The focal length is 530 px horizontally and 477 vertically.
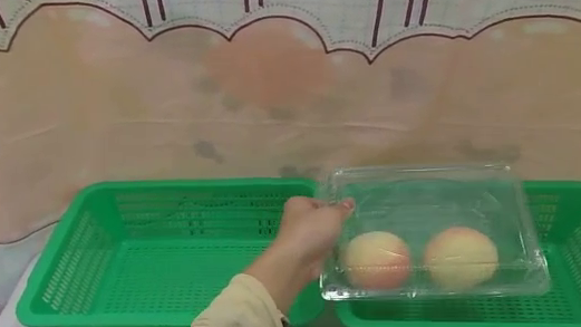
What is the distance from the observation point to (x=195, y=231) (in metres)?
0.799

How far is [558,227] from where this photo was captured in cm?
72.0

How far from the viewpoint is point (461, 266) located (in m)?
0.523

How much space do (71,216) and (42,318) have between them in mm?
164

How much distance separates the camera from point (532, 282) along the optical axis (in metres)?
0.510

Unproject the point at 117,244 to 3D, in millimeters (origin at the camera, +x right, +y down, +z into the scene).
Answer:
(-253, 132, 776)

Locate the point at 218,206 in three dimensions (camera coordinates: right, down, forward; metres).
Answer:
(-0.105, 0.070, 0.778)

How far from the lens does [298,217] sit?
1.665ft

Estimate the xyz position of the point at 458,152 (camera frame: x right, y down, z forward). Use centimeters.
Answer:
(21.9, -1.5, 70.1)

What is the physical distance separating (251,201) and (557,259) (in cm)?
44.1

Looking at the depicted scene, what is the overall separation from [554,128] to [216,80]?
1.353 feet

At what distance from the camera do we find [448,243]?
20.98 inches

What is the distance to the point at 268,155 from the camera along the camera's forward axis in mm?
727

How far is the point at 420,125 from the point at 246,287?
0.360 metres

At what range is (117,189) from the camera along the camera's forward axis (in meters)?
0.758

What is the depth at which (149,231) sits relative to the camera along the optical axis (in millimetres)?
799

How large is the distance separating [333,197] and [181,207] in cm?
29.4
